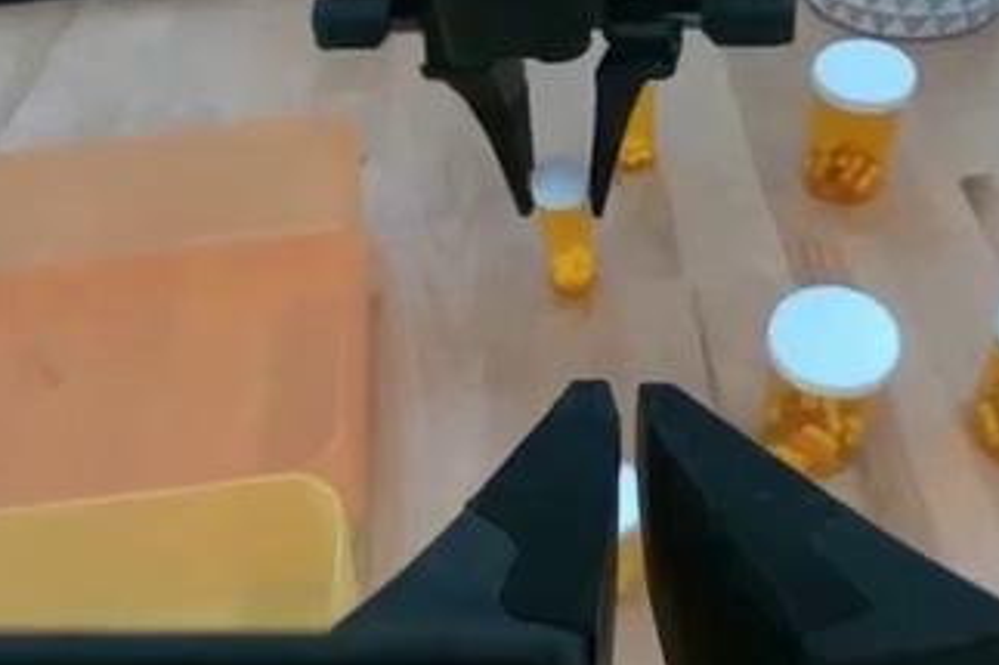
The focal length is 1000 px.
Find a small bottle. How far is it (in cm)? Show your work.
Pixel: (833, 329)
Opposite edges: (768, 353), (876, 400)
Span in the image = √((876 - 768)² + (400 - 353)²) = 118 px
True span ≈ 3.9 cm
Distance = focal length · true span / span in the image = 1000 · 3.9 / 118 = 33.1 cm
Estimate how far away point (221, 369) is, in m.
0.438
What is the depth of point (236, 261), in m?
0.480
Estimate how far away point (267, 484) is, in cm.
32.1
